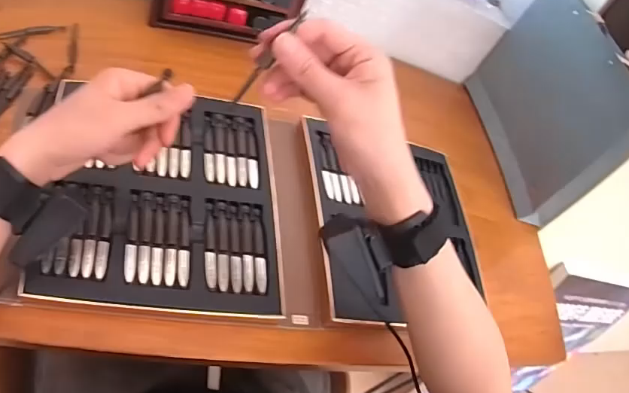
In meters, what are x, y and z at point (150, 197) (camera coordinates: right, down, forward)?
(-0.149, 0.000, 0.402)

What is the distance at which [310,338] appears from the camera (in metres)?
0.416

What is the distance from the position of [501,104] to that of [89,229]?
2.230ft

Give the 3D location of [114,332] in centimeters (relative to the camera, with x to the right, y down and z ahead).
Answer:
(-15.5, 10.8, 32.9)

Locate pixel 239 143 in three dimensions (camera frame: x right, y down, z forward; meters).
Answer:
(-0.077, -0.055, 0.481)

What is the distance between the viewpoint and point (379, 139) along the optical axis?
317mm

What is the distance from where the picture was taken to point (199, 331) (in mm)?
363

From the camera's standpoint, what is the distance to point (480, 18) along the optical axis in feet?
2.366

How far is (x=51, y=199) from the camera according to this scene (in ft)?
0.964

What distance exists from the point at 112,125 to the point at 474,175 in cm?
53.6

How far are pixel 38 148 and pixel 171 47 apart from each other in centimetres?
32.5

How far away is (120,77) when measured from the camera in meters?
0.310

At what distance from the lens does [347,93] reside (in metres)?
0.305

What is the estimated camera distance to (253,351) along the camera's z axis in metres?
0.388

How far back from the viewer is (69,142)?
11.09 inches
